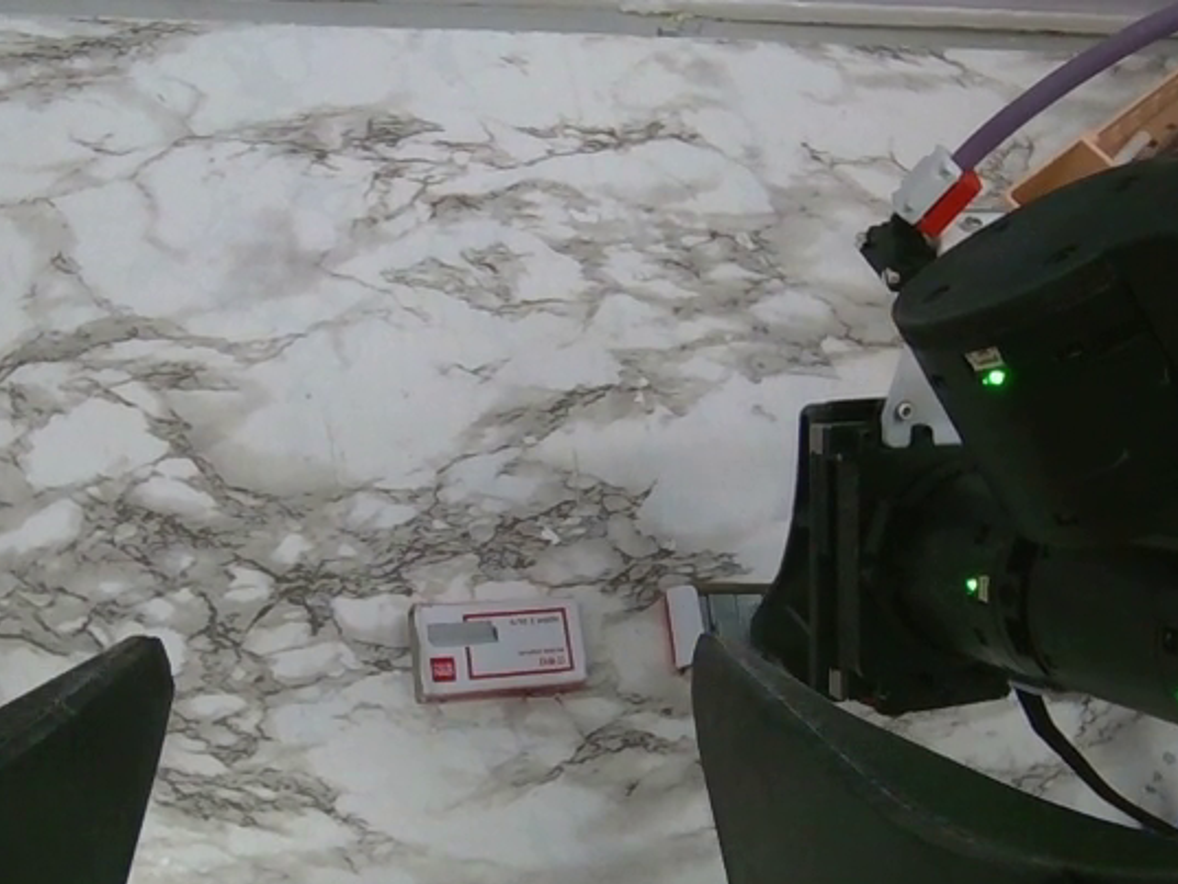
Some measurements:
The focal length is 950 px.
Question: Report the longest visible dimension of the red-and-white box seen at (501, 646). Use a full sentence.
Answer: End to end, the red-and-white box seen at (501, 646) spans about 70 millimetres.

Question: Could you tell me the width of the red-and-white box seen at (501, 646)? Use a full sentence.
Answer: A gripper closing on the red-and-white box seen at (501, 646) needs an opening of about 38 millimetres.

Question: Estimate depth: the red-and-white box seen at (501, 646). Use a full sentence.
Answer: The estimated depth of the red-and-white box seen at (501, 646) from the camera is 383 millimetres.

